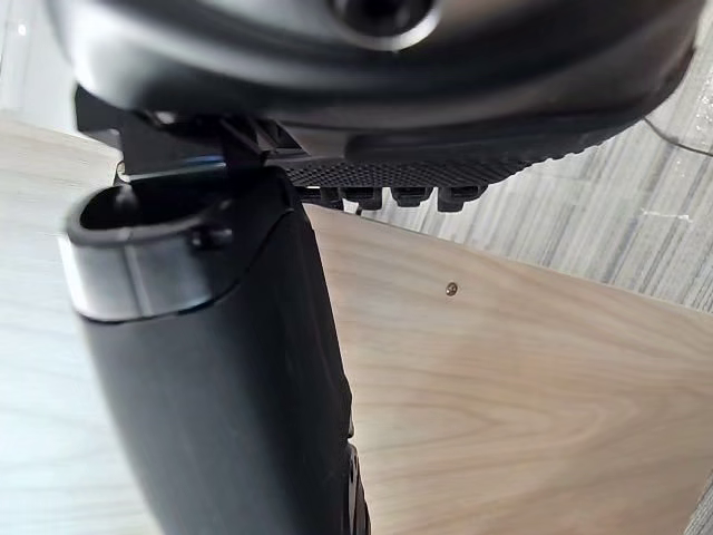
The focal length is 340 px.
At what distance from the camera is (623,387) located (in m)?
0.292

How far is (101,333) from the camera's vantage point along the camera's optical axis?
4.6 cm

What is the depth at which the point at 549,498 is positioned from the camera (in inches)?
11.52

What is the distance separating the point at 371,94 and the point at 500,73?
1.7cm

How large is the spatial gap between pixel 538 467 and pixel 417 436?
5.19 inches

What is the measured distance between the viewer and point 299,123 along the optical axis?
0.170 feet

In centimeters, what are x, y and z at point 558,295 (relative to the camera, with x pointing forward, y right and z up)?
(23.5, 13.6, -1.6)

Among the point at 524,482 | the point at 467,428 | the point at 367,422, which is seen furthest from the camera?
the point at 524,482

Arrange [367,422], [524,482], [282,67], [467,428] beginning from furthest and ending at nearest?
[524,482], [467,428], [367,422], [282,67]

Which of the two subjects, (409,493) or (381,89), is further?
(409,493)

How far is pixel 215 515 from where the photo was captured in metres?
0.053

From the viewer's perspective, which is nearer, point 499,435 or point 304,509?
point 304,509

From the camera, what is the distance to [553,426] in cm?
26.8

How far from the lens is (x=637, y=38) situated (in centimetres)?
4.0

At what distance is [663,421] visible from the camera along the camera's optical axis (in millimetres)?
337

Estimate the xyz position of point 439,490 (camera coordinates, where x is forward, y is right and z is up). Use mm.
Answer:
(239, 54, -154)

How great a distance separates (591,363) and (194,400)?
30.3 cm

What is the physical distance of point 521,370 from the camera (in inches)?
9.42

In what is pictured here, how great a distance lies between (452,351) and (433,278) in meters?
0.054

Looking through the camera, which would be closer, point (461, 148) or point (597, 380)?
point (461, 148)

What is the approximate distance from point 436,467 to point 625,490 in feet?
0.863

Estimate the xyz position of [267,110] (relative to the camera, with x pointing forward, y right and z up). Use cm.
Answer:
(4.9, -1.4, 2.3)
